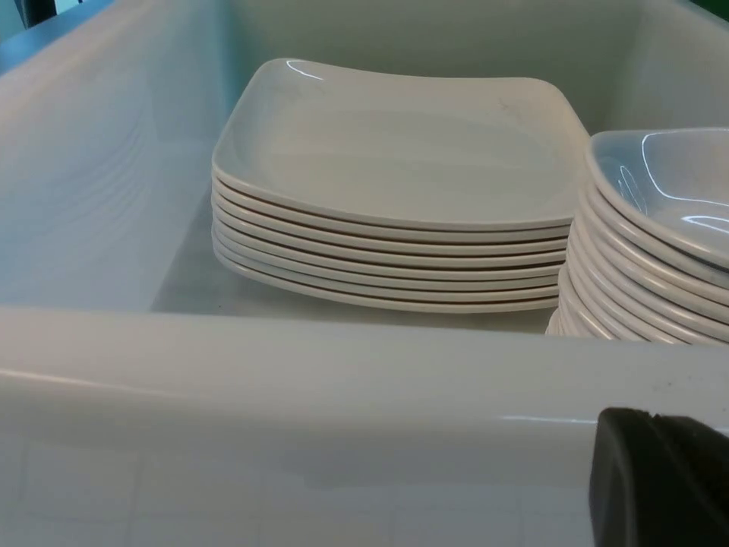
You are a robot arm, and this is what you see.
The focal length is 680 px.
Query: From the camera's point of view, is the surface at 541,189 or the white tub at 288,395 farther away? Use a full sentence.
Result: Of the white tub at 288,395 and the surface at 541,189, the one sitting further away is the surface at 541,189.
